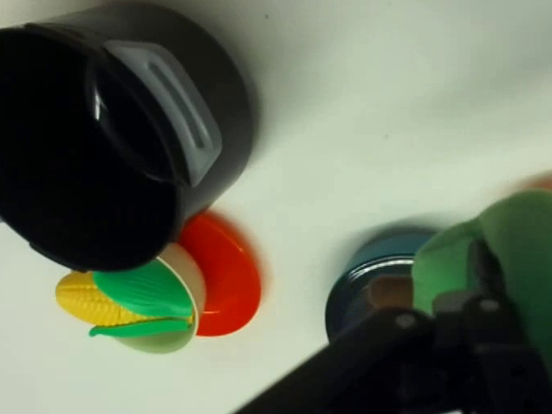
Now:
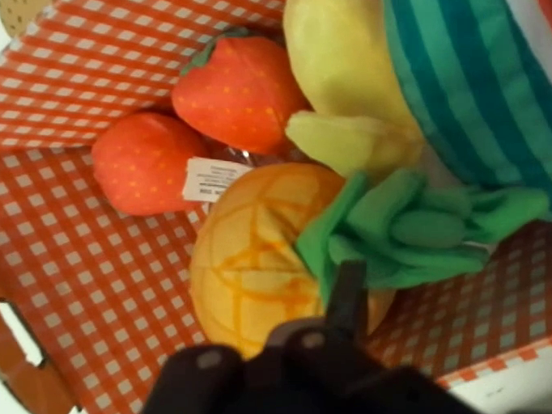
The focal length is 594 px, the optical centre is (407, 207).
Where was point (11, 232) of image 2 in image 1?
out of view
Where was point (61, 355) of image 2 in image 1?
out of view
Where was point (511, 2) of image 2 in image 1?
out of view
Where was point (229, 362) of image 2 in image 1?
on the gripper
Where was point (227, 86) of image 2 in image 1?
out of view
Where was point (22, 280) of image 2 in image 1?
out of view
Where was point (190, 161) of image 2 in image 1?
out of view
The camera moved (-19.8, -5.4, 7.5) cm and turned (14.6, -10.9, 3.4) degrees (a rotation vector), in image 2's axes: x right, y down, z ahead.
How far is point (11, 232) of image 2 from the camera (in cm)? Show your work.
In image 1: out of view, so can't triangulate
Depth ~ 26.7 cm
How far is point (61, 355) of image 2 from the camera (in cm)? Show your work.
In image 1: out of view, so can't triangulate
Depth ~ 26.3 cm
